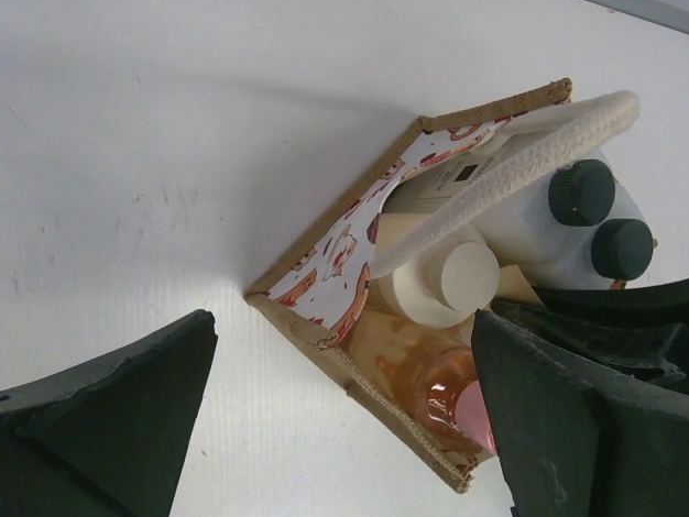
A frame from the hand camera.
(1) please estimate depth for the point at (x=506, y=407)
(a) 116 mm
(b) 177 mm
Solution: a
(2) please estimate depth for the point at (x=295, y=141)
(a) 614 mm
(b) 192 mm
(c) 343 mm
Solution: c
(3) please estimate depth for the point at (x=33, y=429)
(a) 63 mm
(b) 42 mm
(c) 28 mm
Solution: a
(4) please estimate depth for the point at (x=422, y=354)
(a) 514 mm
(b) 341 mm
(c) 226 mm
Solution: c
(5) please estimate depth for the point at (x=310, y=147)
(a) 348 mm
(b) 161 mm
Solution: a
